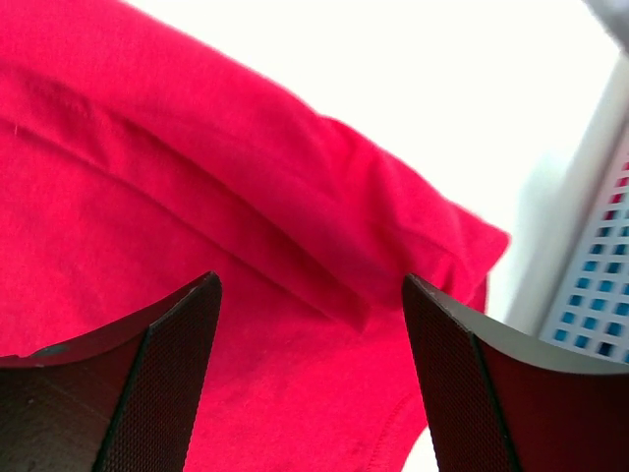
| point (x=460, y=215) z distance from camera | 18 cm |
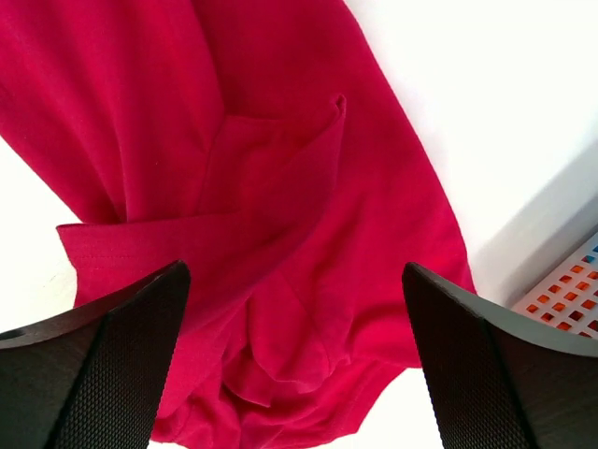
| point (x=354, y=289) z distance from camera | 21 cm |
